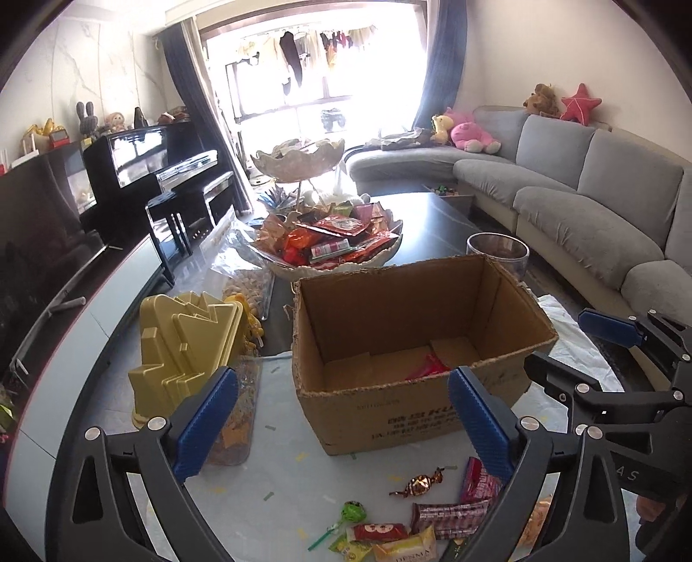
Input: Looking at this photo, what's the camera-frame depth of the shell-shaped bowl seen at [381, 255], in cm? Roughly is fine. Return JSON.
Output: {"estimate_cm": 40}
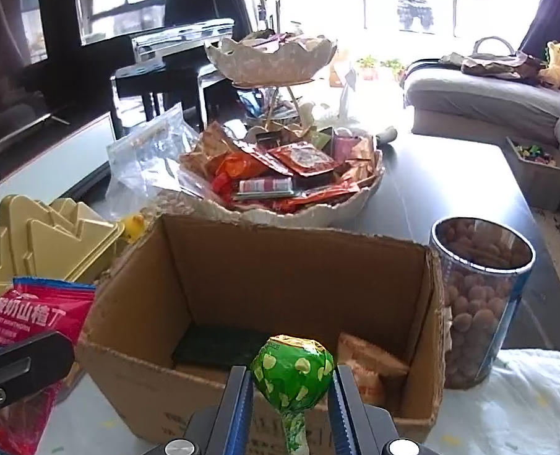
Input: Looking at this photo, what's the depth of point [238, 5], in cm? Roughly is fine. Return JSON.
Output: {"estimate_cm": 228}
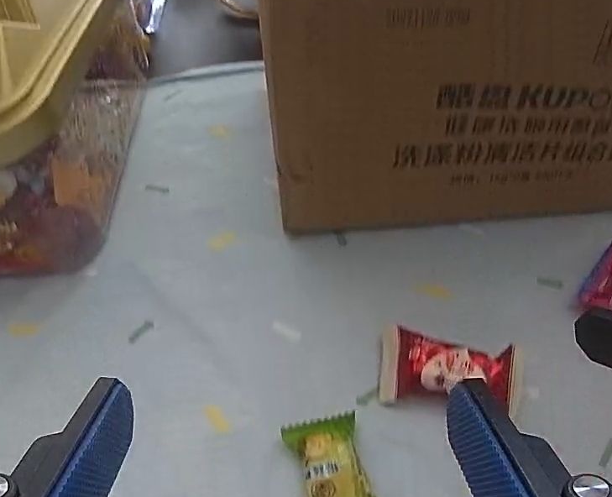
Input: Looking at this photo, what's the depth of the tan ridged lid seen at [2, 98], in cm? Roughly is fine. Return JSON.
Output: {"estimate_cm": 19}
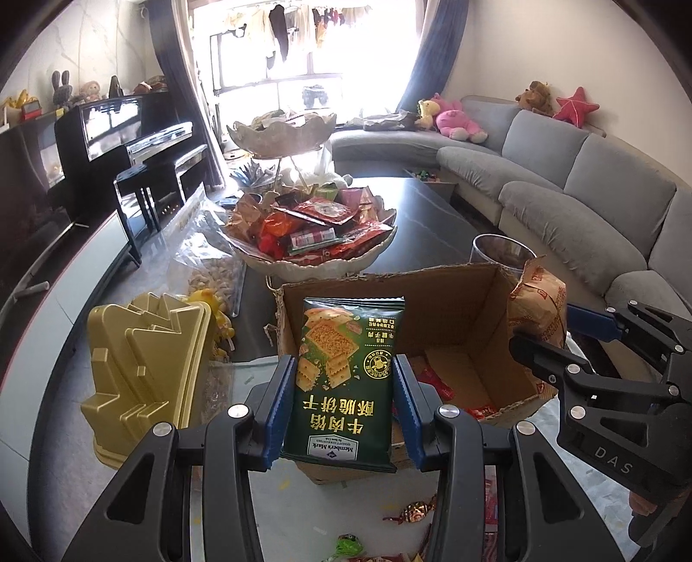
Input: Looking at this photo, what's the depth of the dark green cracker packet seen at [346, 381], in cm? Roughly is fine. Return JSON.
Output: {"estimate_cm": 11}
